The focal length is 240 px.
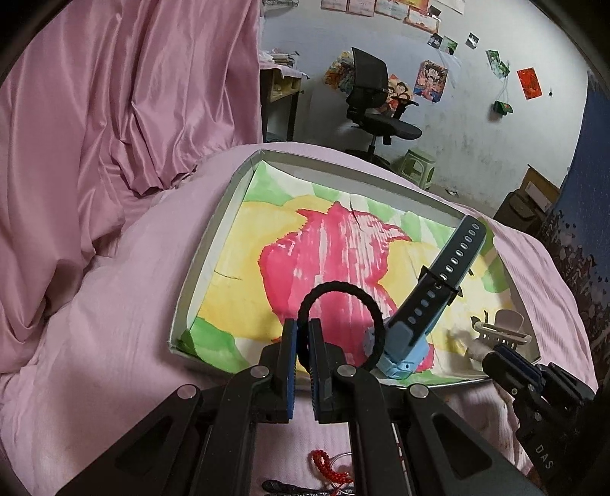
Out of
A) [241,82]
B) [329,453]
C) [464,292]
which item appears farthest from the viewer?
[241,82]

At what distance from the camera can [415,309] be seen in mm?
115

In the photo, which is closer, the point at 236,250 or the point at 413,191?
the point at 236,250

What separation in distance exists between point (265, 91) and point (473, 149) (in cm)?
204.1

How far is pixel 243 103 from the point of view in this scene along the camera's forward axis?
0.661 metres

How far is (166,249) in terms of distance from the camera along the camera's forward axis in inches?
7.06

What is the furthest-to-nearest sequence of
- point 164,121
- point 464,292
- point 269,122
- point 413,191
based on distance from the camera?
point 269,122 → point 164,121 → point 413,191 → point 464,292

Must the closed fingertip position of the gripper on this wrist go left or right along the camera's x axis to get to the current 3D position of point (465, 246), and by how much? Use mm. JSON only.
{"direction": "right", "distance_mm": 93}

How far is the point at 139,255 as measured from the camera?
0.168 metres

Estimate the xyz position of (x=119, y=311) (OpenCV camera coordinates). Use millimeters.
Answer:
(-132, 33, 130)

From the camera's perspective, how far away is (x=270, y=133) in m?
1.758

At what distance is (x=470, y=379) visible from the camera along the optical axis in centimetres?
12.6

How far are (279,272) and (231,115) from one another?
0.763 meters

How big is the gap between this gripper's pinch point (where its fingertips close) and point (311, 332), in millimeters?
27

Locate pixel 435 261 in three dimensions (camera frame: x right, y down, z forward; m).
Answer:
(0.073, -0.002, 0.113)

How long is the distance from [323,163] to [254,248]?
0.158m

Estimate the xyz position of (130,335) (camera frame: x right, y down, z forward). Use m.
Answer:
(-0.114, 0.046, 0.121)

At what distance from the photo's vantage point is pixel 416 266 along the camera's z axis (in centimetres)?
22.9

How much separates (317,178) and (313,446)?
11.04 inches

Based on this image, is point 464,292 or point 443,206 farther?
point 443,206

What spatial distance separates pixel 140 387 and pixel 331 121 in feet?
6.838

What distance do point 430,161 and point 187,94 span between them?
1.793m

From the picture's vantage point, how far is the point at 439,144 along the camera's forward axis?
64.79 inches

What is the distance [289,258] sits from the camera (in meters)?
0.198

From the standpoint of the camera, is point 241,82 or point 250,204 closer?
point 250,204

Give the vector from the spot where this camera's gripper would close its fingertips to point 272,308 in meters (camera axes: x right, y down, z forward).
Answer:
(-0.020, -0.005, 0.032)

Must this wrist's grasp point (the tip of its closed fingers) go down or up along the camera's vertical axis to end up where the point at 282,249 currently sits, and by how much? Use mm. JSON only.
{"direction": "up", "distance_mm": 49}
